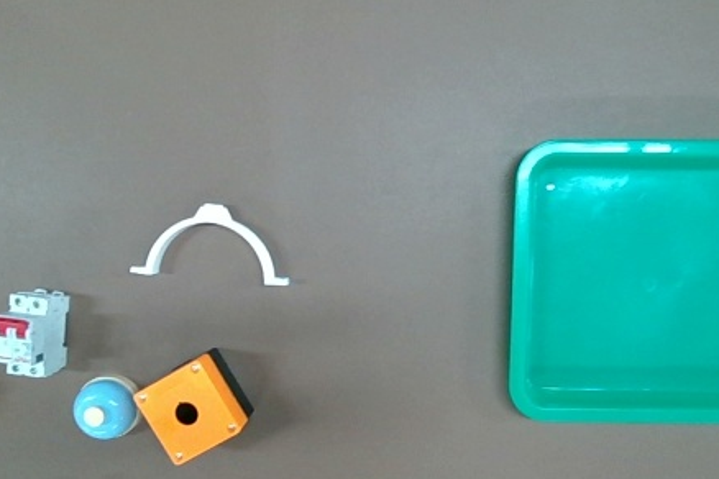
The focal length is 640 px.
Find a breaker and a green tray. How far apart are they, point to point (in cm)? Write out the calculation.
Breaker: pixel (30, 335), depth ≈ 57.7 cm
Green tray: pixel (693, 278), depth ≈ 61.4 cm
Difference in the image plane ≈ 62.7 cm
Depth difference = 61.4 - 57.7 = 3.7 cm
Total distance = √(difference in the image plane² + depth difference²) = √(62.7² + 3.7²) = 62.8 cm
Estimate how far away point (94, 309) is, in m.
0.636
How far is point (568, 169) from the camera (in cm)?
60.3
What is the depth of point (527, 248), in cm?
58.8
